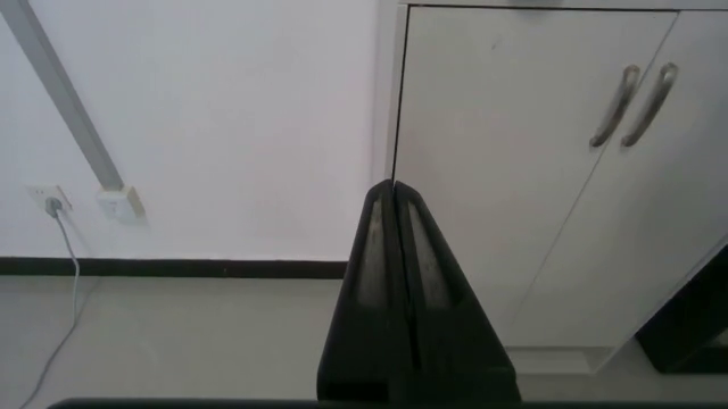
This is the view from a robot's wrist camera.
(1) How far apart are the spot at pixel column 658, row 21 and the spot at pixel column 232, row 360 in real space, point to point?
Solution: 1008 millimeters
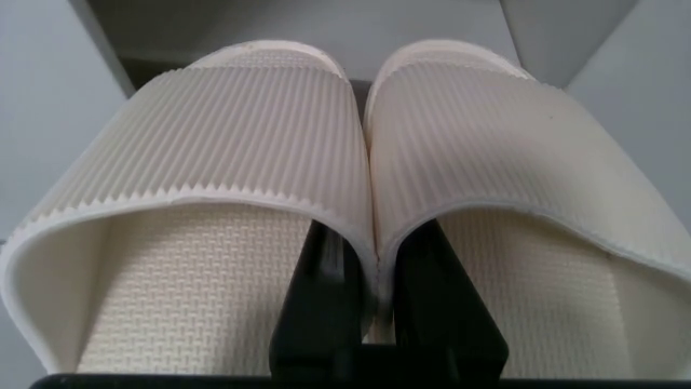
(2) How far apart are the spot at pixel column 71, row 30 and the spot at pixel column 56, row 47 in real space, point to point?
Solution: 16 millimeters
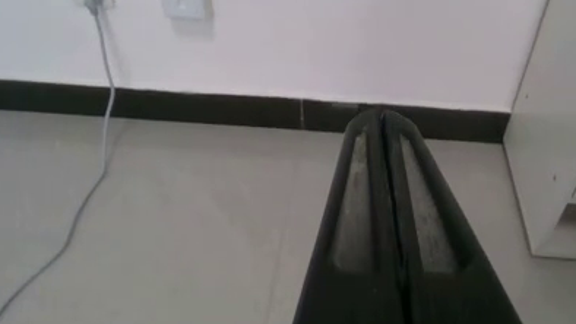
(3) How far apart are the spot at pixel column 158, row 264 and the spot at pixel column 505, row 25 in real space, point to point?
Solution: 711 millimeters
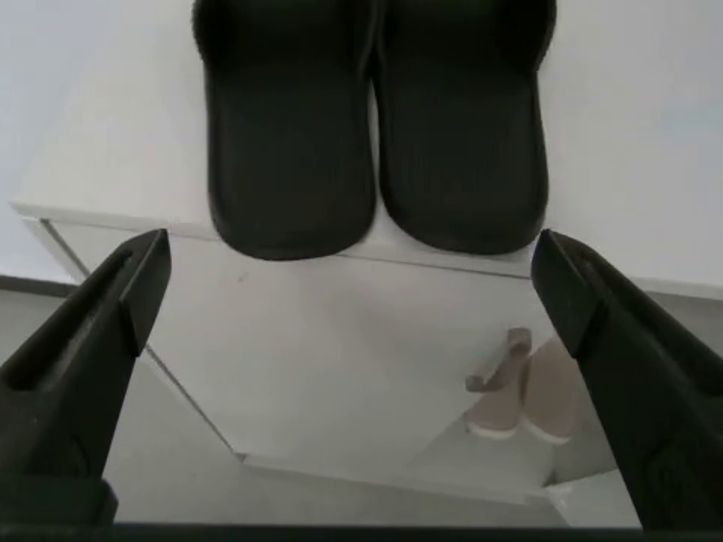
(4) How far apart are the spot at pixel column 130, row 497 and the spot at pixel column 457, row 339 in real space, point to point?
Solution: 868 millimeters
